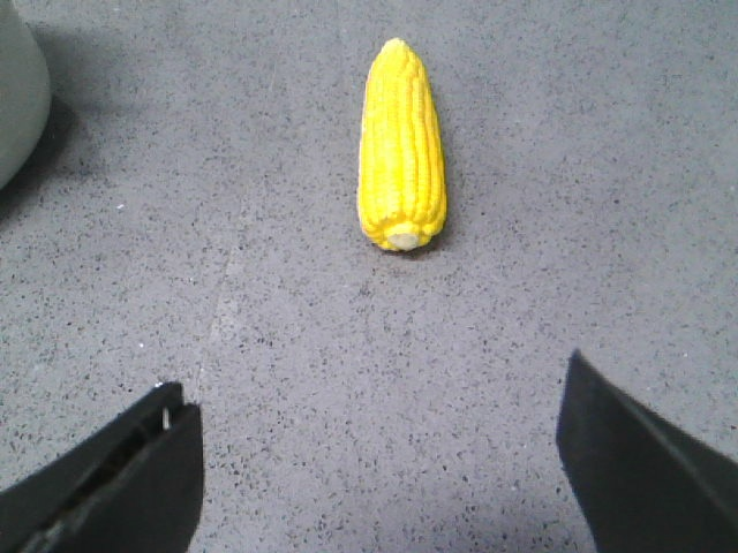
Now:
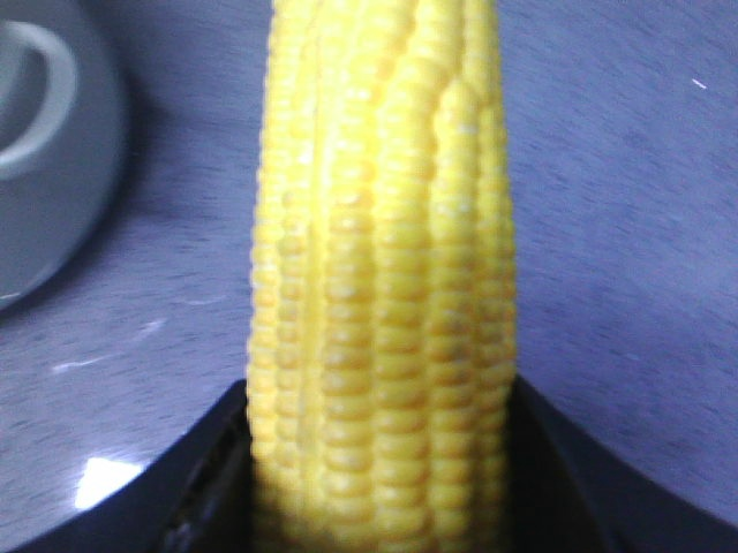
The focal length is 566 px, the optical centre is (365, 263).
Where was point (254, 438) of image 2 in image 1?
moved
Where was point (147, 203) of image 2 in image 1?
[66, 166]
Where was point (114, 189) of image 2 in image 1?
[37, 160]
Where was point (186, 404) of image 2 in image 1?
[94, 309]
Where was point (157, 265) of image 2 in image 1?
[73, 208]
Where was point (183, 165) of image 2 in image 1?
[101, 138]
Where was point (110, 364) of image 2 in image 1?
[21, 286]
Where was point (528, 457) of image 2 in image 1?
on the gripper
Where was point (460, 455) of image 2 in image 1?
moved
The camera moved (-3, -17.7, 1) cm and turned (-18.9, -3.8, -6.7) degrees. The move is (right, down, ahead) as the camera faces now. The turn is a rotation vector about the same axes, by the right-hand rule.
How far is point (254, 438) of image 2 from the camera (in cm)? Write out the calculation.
In image 1: it moved, so can't triangulate
Depth by eye ≈ 9.1 cm
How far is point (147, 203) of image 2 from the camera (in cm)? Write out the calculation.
In image 1: (66, 166)
Lens distortion: small
With the camera's turn undone = (66, 166) rotated by (18.9, 3.8, 6.7) degrees = (103, -76)
Parallax in y = -76 - 203 = -279 px
Pixels from centre = -76 - 263 = -339 px
Depth = (focal length * move down - pixels from centre * move ahead) / parallax = (566 * (-17.7) - (-339) * 1) / (-279) = (-10018.2 - (-339)) / (-279) = -9679.2 / (-279) = 34.7 cm
